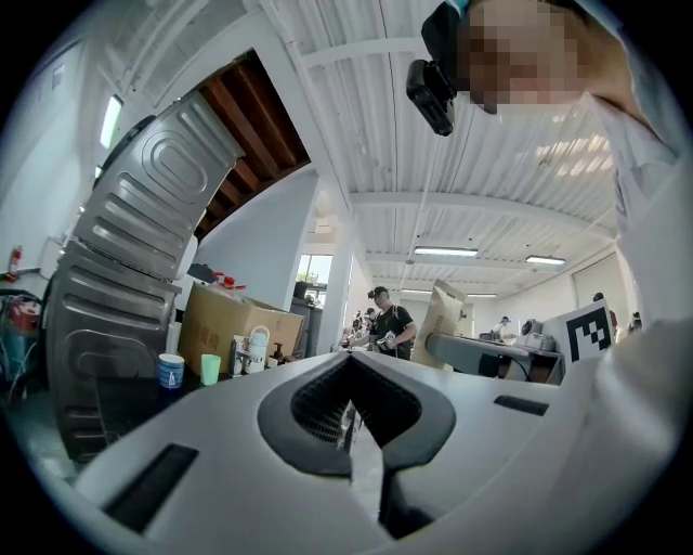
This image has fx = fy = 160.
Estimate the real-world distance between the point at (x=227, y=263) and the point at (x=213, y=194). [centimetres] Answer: 117.6cm
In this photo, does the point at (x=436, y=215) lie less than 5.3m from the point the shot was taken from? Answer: Yes
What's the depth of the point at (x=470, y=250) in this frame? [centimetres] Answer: 243.0cm
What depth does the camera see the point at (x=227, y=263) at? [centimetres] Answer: 159.9cm
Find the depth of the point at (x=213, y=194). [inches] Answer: 26.3in
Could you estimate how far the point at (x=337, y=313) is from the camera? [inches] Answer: 80.5in
